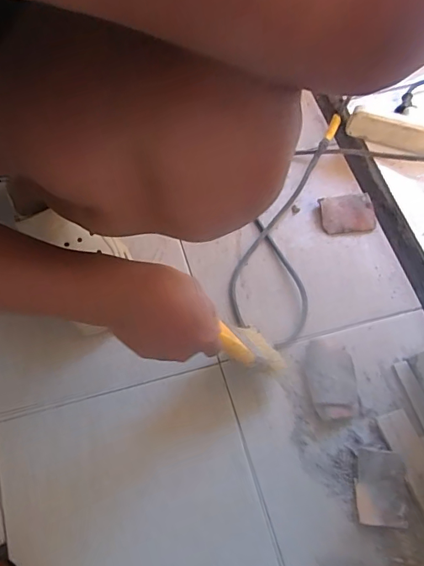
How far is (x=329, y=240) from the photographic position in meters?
0.663

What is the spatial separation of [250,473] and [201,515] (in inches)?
2.95

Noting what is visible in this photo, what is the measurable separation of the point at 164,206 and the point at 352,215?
1.559ft

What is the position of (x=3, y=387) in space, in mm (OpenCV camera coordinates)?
(-268, 133, 522)

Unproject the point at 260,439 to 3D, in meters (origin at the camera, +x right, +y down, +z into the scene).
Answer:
(0.058, 0.193, 0.526)

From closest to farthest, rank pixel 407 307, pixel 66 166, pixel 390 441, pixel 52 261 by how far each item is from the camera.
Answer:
pixel 66 166, pixel 52 261, pixel 390 441, pixel 407 307

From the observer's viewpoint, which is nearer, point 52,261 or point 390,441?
point 52,261

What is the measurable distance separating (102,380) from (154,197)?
34.9cm

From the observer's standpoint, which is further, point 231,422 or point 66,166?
point 231,422

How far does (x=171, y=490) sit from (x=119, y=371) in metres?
0.158

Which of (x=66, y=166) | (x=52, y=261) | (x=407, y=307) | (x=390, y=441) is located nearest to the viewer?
(x=66, y=166)

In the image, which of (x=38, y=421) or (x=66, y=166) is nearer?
(x=66, y=166)

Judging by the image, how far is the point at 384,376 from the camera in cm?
57.6

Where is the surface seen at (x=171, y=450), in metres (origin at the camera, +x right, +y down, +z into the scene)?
(-0.049, 0.204, 0.510)

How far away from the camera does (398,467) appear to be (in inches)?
19.92

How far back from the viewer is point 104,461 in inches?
19.56

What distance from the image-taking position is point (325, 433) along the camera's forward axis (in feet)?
1.743

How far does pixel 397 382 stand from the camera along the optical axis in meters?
0.571

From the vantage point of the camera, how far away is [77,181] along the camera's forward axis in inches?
10.36

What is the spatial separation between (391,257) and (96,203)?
0.504 metres

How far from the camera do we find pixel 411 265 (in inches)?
25.88

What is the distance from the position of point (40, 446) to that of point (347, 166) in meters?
0.608

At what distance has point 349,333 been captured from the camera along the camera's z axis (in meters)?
0.601
